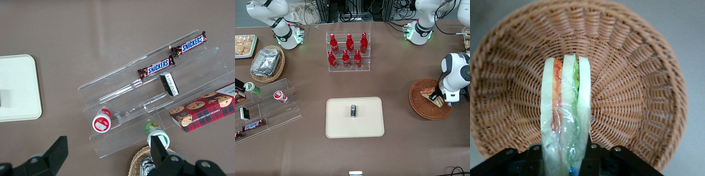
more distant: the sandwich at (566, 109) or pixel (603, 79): pixel (603, 79)
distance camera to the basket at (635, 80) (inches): 8
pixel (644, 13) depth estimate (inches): 8
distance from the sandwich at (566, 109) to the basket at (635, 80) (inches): 5
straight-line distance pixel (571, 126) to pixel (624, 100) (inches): 5
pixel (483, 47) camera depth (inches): 7
